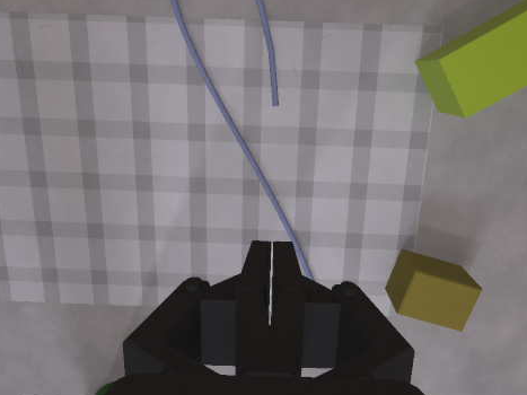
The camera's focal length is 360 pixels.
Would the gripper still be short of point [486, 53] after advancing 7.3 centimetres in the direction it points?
yes
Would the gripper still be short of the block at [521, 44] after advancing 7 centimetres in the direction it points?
yes
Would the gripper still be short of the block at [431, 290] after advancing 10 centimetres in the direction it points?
yes
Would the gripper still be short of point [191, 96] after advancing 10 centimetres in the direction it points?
yes
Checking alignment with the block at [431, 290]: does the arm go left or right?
right
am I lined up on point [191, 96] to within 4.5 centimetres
no
